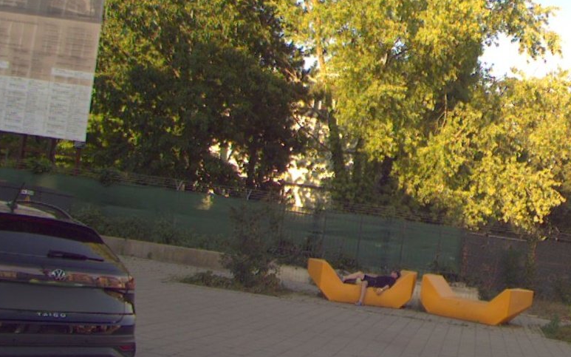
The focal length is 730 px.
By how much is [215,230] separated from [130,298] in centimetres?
2034

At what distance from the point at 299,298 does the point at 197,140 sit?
18.2m

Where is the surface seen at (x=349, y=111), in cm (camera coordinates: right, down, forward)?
(297, -293, 3352)

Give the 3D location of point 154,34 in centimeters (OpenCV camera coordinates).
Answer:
(-574, -627, 3575)

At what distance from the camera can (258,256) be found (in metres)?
19.2

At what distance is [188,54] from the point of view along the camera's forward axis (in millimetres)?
34371

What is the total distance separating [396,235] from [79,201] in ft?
36.5

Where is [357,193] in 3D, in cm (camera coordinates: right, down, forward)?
(362, 69, 3621)

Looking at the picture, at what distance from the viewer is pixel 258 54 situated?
41903 millimetres

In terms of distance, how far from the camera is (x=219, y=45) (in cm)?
3560

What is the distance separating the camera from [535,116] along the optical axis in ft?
116

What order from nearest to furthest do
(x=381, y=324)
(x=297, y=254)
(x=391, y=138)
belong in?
(x=381, y=324) → (x=297, y=254) → (x=391, y=138)

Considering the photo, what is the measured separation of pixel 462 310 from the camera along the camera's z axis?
1754 centimetres

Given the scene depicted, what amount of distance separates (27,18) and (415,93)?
16922 mm

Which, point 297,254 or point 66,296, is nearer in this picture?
point 66,296

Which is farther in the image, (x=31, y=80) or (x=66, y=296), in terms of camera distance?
(x=31, y=80)

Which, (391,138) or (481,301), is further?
(391,138)

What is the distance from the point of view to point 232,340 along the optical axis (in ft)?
34.1

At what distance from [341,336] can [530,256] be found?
13298 mm

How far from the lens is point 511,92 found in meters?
35.2

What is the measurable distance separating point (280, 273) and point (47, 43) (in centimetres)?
1338

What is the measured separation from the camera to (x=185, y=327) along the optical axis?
11.0 meters

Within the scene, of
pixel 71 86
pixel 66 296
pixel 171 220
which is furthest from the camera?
pixel 71 86
